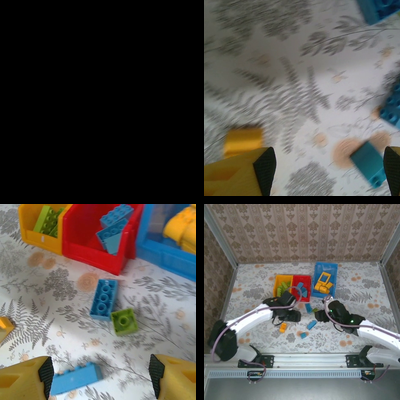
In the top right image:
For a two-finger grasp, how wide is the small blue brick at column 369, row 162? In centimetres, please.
I'd say 2.8 centimetres.

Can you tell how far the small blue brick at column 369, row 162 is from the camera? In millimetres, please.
182 millimetres, roughly.

